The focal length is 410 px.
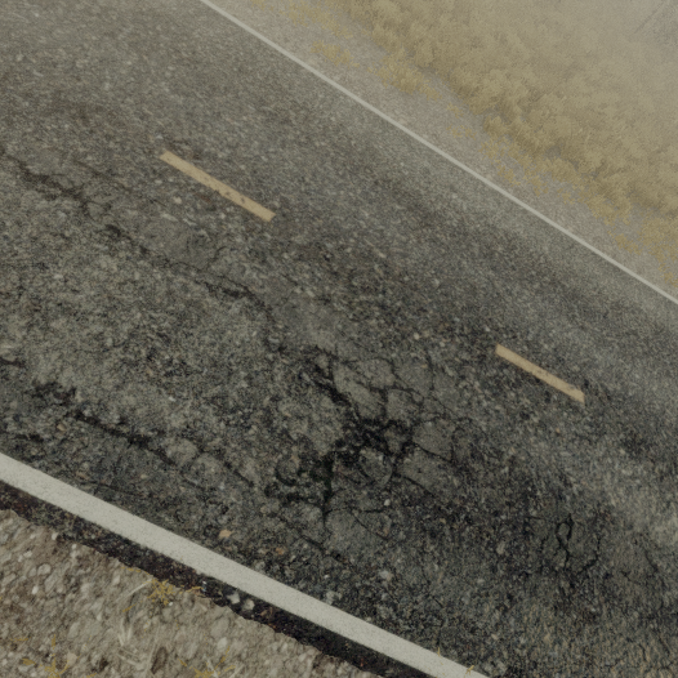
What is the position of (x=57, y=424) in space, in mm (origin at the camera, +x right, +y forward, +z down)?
(-2400, 3588, 729)

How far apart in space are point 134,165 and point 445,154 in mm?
5292

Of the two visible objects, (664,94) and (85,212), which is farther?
(664,94)

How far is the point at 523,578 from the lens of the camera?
14.4ft

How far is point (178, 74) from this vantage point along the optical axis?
5848 mm

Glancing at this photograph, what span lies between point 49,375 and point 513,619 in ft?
16.5

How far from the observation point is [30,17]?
5.34 meters

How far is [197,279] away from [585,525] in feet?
17.6

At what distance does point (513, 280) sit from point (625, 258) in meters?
3.89

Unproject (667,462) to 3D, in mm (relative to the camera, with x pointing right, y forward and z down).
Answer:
(4714, 5828, 1762)

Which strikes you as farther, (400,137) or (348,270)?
(400,137)

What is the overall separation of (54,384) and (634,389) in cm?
755

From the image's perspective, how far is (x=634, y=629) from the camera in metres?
4.57

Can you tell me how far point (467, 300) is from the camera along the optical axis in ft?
19.2

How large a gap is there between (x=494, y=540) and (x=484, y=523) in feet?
0.64

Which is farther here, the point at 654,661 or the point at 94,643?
the point at 654,661

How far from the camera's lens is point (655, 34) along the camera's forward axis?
1644 centimetres

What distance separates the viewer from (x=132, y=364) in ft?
13.0

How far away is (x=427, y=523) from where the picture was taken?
4285 mm

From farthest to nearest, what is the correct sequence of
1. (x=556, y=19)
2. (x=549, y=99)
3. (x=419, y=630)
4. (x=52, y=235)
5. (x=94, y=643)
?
(x=556, y=19) → (x=549, y=99) → (x=52, y=235) → (x=419, y=630) → (x=94, y=643)

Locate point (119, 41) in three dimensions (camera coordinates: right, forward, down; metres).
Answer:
(-3.02, 5.71, -4.10)

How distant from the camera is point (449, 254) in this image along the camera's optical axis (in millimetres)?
6169

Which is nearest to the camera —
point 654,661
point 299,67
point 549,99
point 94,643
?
point 94,643
